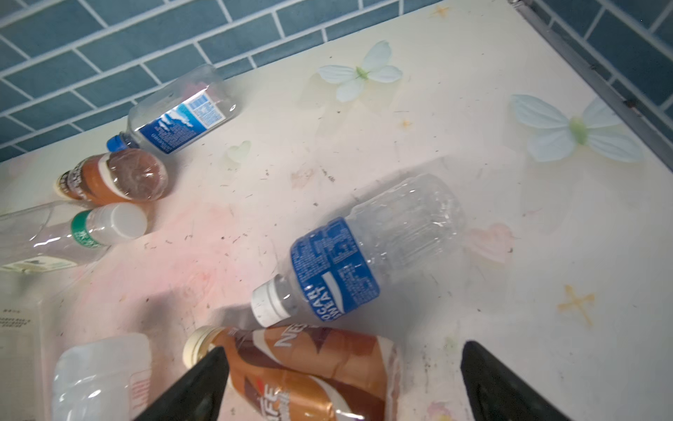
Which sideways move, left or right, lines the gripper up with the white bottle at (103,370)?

Left

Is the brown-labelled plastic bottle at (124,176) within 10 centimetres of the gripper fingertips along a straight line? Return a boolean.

False

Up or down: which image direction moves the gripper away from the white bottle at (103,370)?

Up

